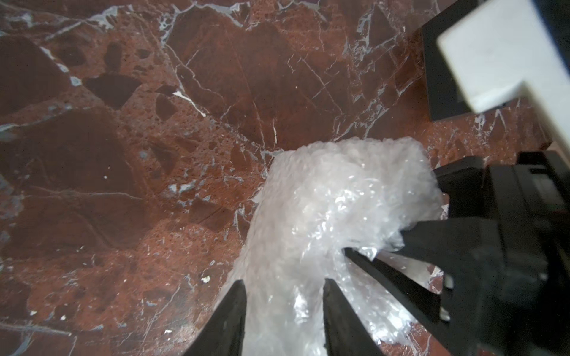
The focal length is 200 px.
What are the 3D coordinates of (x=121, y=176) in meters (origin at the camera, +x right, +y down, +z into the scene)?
(-0.115, -0.001, 0.142)

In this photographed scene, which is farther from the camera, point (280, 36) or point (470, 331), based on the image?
point (280, 36)

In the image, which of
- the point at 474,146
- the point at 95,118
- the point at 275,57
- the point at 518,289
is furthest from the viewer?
the point at 474,146

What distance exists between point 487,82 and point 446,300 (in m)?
0.09

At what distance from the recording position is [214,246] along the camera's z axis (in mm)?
164

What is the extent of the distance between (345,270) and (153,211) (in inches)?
5.51

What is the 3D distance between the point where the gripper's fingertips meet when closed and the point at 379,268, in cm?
6.2

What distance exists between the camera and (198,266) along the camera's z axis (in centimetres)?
15.9

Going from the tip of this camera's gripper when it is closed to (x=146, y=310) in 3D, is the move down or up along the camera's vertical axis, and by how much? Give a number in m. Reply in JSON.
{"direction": "down", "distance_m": 0.041}

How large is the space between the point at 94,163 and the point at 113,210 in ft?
0.11

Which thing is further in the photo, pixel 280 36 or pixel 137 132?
pixel 280 36

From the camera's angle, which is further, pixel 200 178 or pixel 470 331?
pixel 200 178

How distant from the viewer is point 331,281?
0.09m

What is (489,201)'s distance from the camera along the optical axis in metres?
0.10

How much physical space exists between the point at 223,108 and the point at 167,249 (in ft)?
0.37

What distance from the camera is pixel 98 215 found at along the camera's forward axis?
0.451 ft

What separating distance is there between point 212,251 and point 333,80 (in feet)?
0.62

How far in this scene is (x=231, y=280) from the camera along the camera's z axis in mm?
158

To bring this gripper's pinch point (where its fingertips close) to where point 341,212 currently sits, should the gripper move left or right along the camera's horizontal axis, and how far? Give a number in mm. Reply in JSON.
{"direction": "right", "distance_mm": 33}

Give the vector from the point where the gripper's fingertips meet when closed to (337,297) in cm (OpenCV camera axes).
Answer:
(2.1, -0.5, -1.5)

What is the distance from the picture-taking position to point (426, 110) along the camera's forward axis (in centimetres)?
25.4

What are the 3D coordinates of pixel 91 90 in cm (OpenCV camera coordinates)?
(-13.2, -5.5, 13.6)

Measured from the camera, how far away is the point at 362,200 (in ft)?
0.37

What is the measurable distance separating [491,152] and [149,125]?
44.5cm

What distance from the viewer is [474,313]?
0.08 metres

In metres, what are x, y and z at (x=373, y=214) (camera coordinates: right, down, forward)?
(0.050, 0.020, 0.111)

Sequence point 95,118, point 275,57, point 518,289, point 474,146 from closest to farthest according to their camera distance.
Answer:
point 518,289 < point 95,118 < point 275,57 < point 474,146
